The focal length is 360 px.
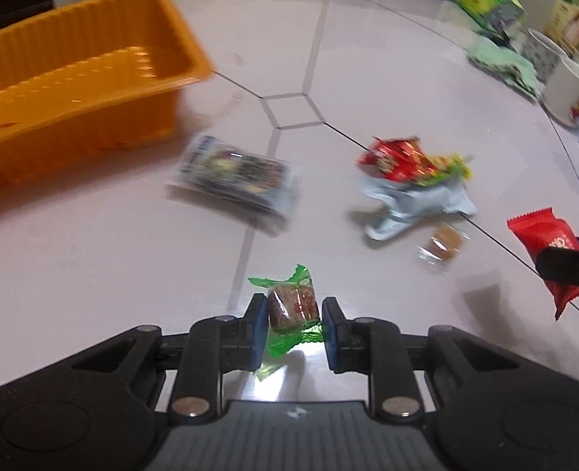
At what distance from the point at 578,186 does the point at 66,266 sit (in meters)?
0.539

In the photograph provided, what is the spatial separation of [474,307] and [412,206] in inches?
3.49

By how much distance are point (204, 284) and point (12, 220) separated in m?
0.165

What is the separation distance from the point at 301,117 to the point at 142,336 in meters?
0.265

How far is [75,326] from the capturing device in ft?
0.616

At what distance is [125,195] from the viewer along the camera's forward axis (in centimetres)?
24.3

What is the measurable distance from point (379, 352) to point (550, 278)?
147 mm

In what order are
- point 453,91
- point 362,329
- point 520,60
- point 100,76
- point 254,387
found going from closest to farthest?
point 362,329 → point 254,387 → point 100,76 → point 453,91 → point 520,60

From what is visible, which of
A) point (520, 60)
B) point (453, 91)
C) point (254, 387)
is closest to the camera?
point (254, 387)

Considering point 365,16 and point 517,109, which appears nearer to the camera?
point 517,109

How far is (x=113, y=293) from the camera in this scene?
0.669 feet

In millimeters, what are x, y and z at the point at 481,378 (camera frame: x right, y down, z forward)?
(41, 31, 65)

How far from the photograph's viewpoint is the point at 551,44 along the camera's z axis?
18.75 inches

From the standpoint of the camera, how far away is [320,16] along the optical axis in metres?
0.452

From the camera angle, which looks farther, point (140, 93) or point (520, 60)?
point (520, 60)

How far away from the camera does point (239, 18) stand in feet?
1.358

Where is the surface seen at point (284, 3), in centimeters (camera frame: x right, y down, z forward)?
(-1.0, -35.2, 46.3)

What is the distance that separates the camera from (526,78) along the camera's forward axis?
42.6 cm

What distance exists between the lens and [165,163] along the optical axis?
26.4cm

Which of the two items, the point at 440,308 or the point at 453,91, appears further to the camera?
the point at 453,91

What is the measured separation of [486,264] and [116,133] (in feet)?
1.018

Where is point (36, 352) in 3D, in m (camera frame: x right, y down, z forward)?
(-0.156, 0.075, 0.173)

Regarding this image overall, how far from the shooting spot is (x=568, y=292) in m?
0.159
